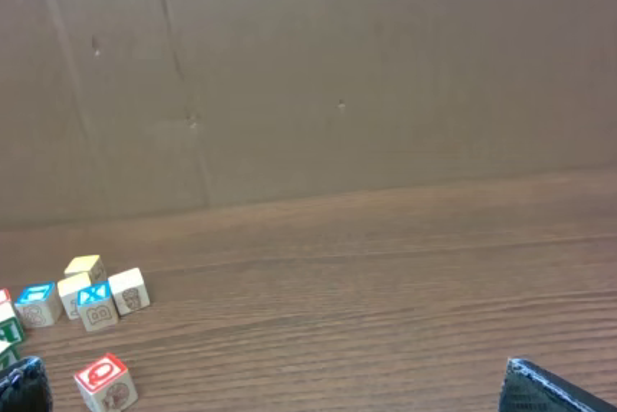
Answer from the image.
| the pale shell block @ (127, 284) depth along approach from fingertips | 0.305 m |
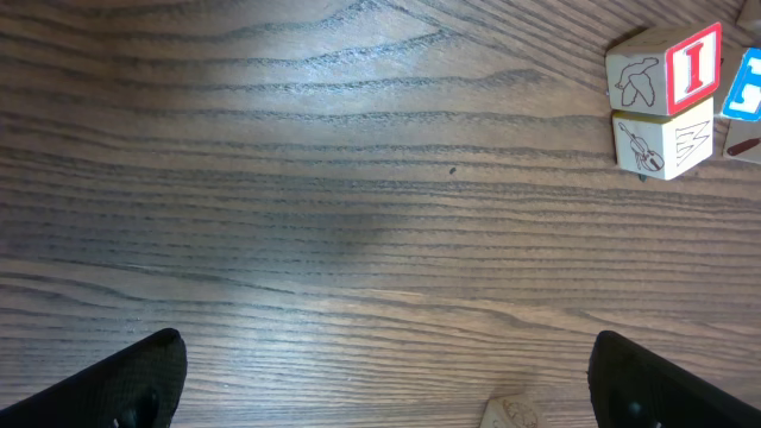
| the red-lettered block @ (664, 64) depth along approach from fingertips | 0.100 m |
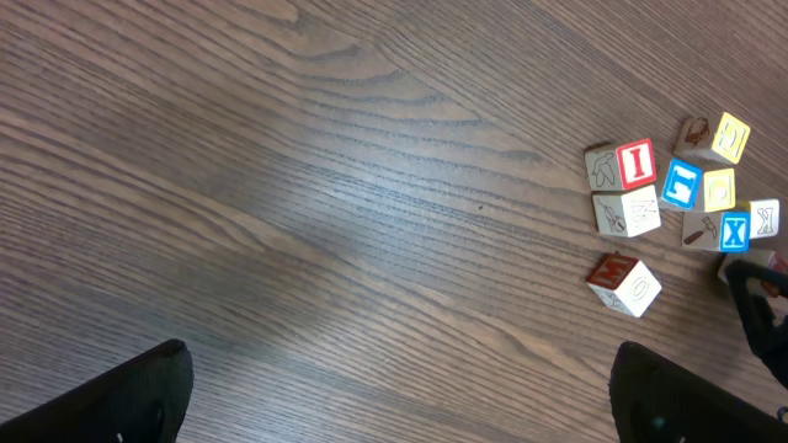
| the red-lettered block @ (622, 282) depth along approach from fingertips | 0.158 m |
